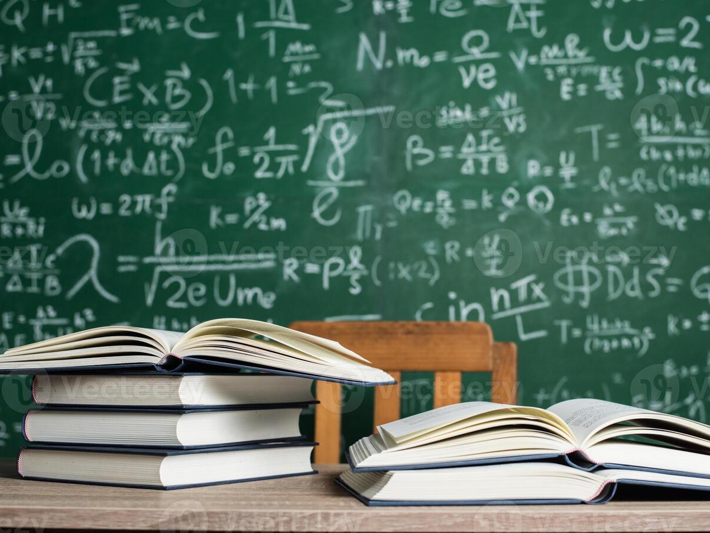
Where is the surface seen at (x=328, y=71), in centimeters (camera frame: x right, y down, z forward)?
(-8, -61, 226)

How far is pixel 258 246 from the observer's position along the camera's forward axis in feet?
7.32

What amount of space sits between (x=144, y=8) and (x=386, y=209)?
1.02m

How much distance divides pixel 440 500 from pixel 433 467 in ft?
0.11

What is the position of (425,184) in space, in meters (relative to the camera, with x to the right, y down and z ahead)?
(0.22, -0.25, 2.20)

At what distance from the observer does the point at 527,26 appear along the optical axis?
2226 millimetres

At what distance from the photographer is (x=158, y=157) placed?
2.28m

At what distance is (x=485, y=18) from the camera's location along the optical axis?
2239mm

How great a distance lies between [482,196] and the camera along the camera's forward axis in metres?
2.19

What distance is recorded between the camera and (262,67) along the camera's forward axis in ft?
7.50

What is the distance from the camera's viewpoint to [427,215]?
219cm

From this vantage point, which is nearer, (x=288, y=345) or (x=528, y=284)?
(x=288, y=345)

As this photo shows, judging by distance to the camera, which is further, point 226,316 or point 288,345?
point 226,316

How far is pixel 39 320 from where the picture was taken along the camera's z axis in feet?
7.42

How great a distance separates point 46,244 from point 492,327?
1.42m

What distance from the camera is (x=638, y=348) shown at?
82.6 inches

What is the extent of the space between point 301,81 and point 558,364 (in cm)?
118

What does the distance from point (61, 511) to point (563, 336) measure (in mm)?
1708

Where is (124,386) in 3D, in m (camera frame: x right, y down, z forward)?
(-0.26, 0.13, 0.81)

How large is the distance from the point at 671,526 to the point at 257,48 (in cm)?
198

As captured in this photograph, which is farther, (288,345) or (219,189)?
(219,189)
